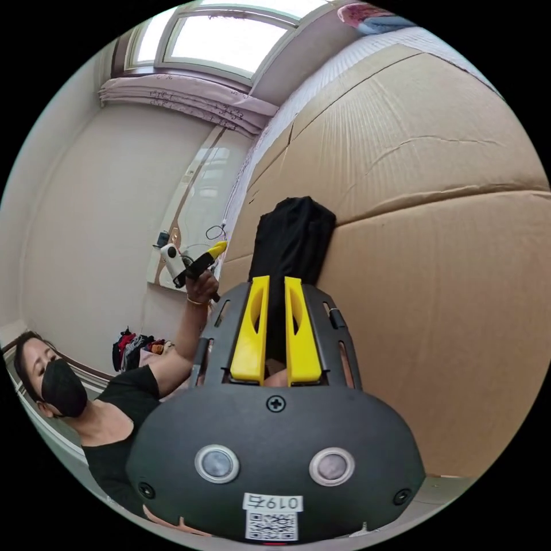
For this image, determine the depth of point [204, 155].
A) 2.27m
B) 3.45m
C) 1.49m
Answer: C
Find the distance between point [306, 139] and the camera.
A) 0.42m
B) 0.10m
C) 0.20m
D) 0.90m
Answer: A
Using depth, how far is point [306, 139] from point [409, 367]?
A) 0.33m
B) 0.65m
Answer: B
How far back from the lens is point [208, 155]?
A) 1.50m
B) 2.12m
Answer: A
